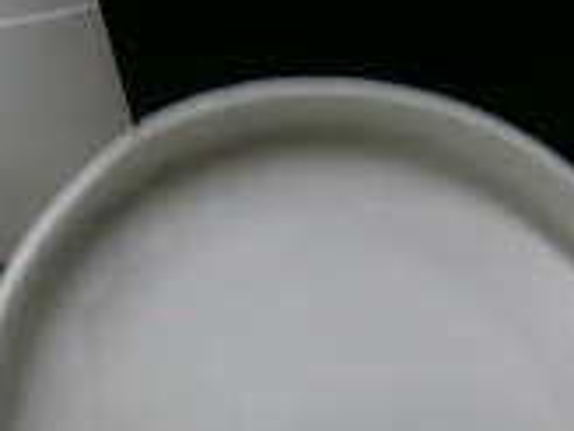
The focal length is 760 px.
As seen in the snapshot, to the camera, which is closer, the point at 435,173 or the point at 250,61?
the point at 435,173

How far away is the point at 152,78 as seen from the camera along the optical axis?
4.709ft

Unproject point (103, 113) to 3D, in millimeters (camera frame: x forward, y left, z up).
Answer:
(263, 64, 35)

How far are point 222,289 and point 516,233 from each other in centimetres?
3.1

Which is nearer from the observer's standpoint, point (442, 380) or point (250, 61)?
point (442, 380)

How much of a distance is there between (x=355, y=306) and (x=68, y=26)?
0.202 meters

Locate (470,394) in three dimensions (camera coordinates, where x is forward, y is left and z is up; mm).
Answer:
(75, -18, -17)

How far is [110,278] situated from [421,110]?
36 mm

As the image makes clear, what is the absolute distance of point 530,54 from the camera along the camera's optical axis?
155.6cm

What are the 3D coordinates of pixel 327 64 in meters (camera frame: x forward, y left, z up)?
(1.660, -0.080, 0.316)

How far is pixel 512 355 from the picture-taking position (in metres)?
0.077

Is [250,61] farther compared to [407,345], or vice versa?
[250,61]

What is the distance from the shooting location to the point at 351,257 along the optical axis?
0.261 ft

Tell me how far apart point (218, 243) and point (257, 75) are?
5.017 feet

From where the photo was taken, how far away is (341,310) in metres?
0.077

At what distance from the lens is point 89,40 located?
0.846ft

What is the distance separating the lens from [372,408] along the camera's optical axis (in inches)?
2.89

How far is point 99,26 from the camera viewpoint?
26.6cm

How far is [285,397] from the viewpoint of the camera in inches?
2.86

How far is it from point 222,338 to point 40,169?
19.3 centimetres
